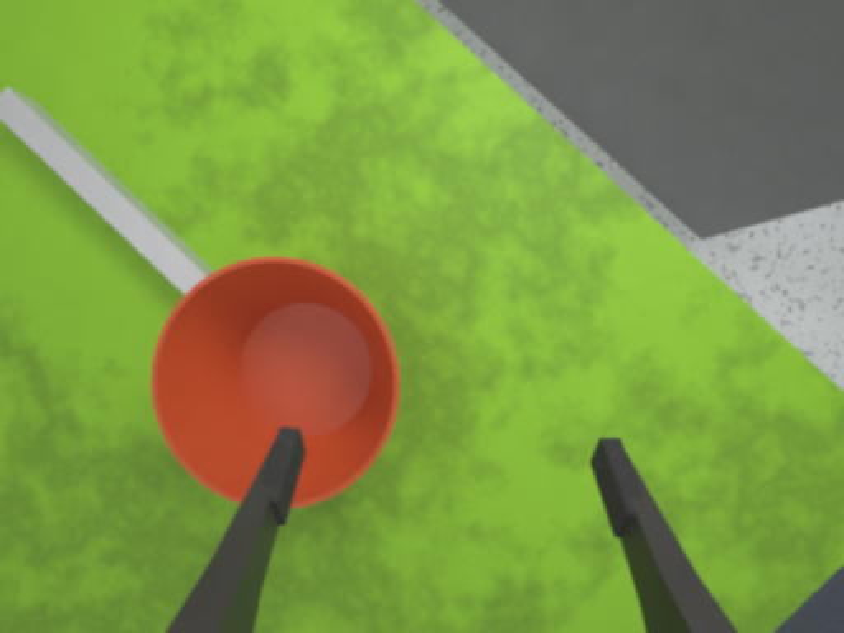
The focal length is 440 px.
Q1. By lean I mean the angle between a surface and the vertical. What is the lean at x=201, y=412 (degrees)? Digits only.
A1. 22

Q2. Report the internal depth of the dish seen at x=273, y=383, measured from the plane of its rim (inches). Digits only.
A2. 1.8

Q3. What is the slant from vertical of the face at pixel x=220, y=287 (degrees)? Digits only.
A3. 18

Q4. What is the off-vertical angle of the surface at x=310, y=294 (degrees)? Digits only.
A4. 25

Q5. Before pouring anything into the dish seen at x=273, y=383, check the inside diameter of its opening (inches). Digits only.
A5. 4.4

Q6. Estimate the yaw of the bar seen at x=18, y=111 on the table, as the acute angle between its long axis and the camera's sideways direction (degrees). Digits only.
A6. 43

